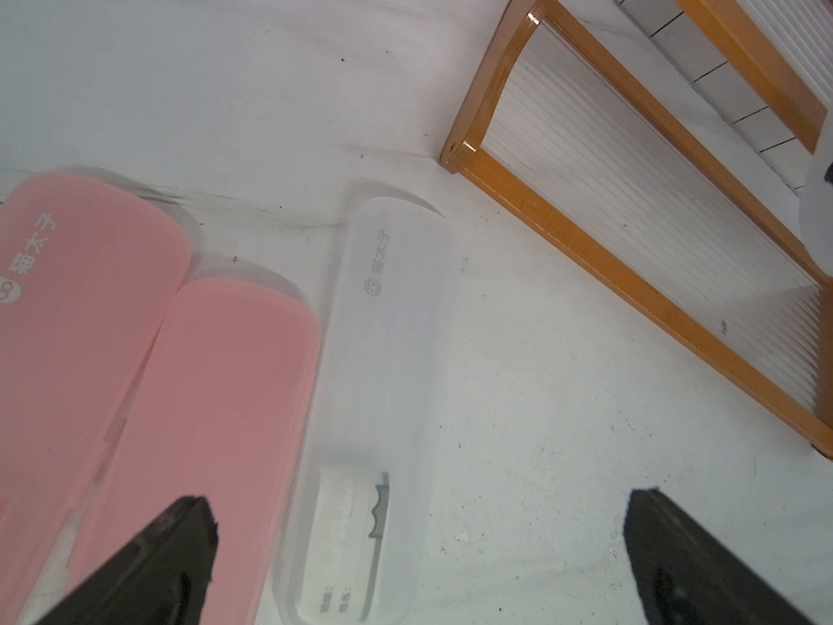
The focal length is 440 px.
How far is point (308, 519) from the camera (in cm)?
22.4
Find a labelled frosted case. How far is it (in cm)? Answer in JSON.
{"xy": [353, 539], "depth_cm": 23.2}
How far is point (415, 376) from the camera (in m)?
0.27
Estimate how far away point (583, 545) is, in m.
0.30
